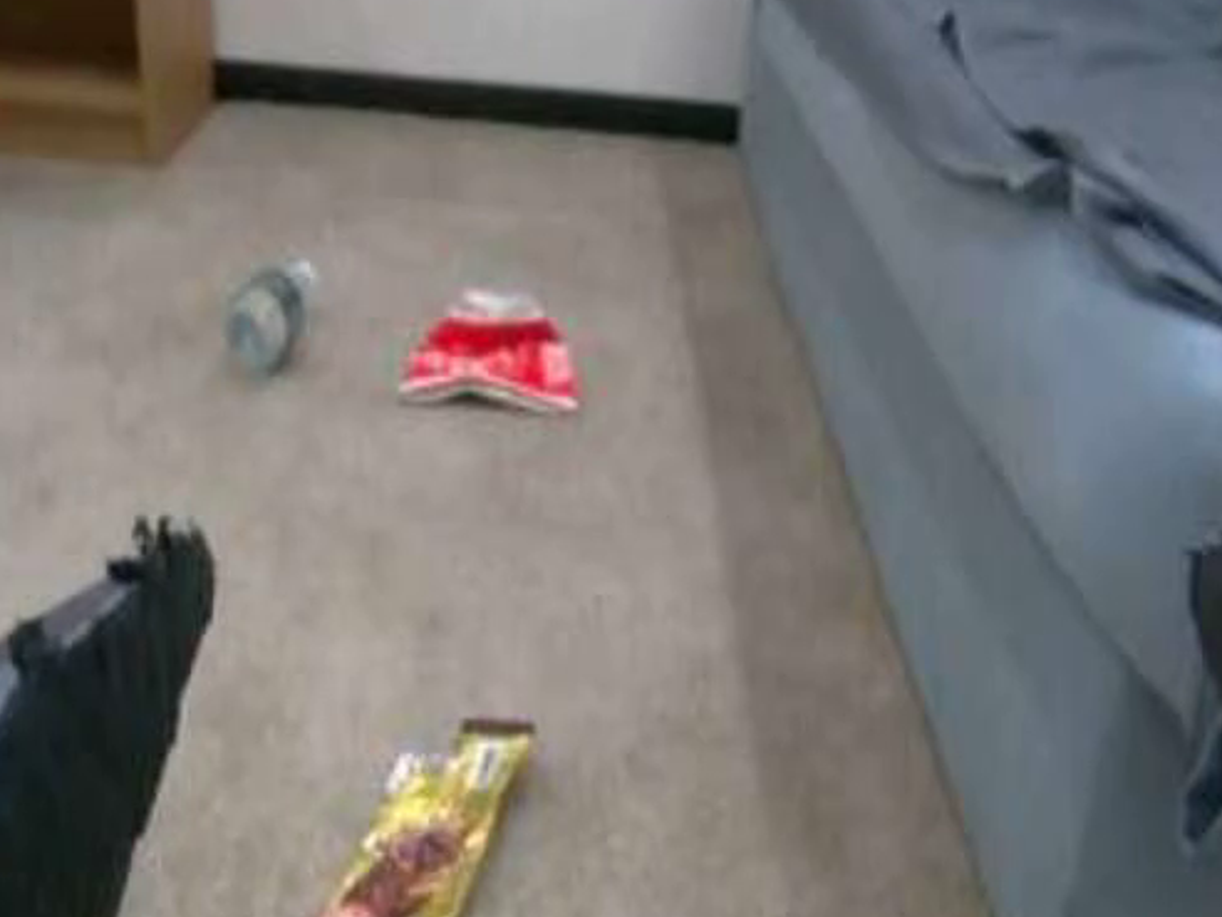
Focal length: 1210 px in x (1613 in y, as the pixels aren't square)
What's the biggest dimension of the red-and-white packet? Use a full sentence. The estimate for the length of the red-and-white packet is 14.8 cm.
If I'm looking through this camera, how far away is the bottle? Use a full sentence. Seen from the camera, the bottle lies at a depth of 115.7 cm.
